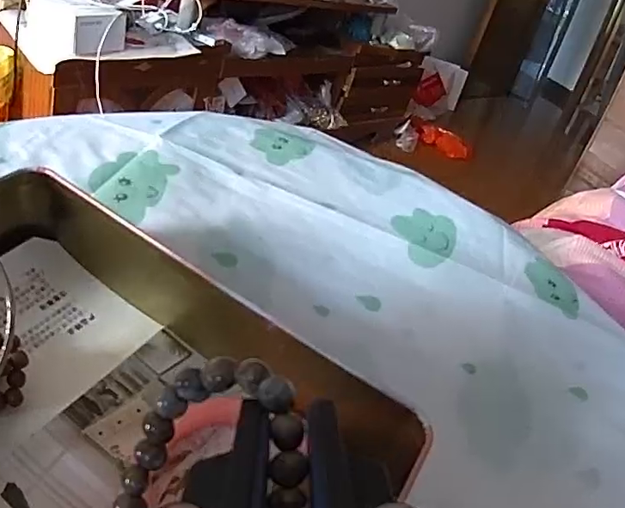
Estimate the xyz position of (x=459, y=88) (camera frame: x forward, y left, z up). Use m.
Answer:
(2.693, -0.803, 0.903)

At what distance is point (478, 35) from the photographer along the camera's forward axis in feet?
9.267

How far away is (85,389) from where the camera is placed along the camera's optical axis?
0.600 feet

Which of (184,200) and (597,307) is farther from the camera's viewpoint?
(597,307)

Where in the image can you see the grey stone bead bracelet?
(213, 384)

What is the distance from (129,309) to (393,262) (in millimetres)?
153

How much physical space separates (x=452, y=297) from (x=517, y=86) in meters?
4.000

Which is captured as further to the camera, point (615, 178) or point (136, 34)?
point (615, 178)

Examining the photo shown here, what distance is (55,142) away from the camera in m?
0.296

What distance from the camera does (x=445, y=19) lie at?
2538 millimetres

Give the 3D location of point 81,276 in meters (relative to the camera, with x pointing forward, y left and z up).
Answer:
(0.226, 0.106, -0.010)

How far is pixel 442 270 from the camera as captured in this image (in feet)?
1.017

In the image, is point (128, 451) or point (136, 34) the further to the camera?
point (136, 34)

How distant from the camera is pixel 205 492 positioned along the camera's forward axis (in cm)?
8.2

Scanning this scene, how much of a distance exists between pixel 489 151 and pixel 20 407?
2614 millimetres

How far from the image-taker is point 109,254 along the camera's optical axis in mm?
213

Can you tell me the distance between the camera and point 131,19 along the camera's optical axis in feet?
3.274

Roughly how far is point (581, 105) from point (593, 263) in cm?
414.5
